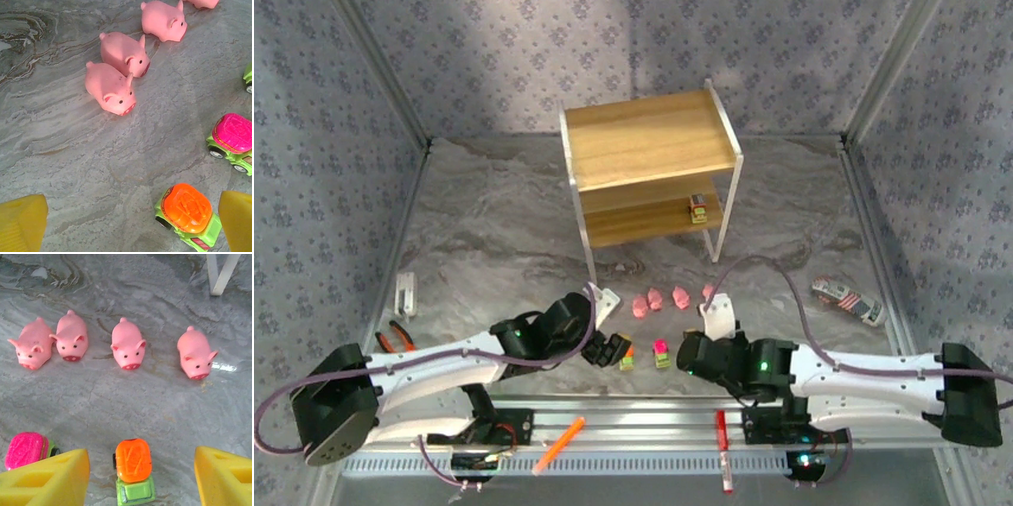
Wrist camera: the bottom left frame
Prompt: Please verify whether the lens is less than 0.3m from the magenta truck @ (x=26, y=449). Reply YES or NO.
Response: YES

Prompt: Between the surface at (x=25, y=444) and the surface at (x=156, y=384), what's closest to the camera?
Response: the surface at (x=25, y=444)

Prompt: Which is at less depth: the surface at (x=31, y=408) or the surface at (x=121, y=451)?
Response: the surface at (x=121, y=451)

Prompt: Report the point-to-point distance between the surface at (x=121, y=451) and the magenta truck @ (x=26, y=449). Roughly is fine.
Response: 0.07m

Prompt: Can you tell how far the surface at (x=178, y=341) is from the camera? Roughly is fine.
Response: 0.20m

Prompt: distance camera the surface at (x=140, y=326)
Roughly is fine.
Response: 0.23m

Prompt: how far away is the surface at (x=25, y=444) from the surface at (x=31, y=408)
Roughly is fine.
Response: 0.05m

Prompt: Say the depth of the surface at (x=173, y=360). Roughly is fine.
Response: 0.21m

